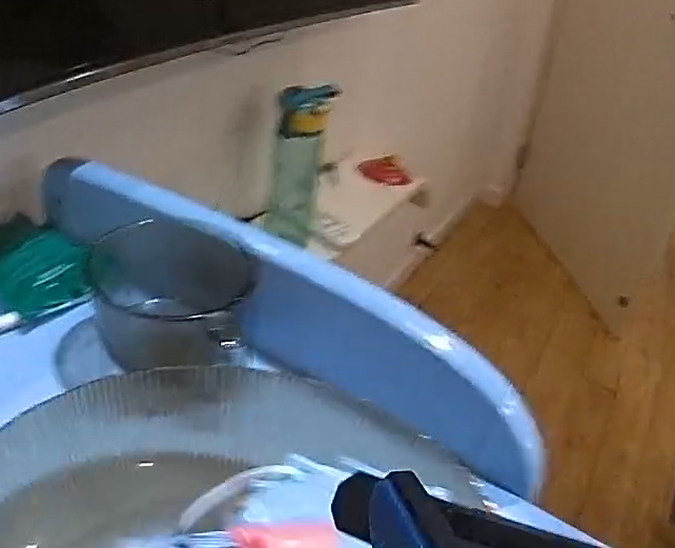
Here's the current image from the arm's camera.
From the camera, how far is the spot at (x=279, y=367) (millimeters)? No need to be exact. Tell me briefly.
Looks like 457 mm.

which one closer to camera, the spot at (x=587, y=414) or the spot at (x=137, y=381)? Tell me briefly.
That would be the spot at (x=137, y=381).

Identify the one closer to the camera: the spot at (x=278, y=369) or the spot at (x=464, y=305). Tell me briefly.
Should be the spot at (x=278, y=369).

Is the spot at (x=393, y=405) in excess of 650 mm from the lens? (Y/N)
N

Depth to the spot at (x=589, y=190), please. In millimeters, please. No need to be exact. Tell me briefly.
2150 mm, roughly.

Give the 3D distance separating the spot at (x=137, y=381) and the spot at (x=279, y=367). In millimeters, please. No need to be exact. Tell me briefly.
The distance is about 144 mm.

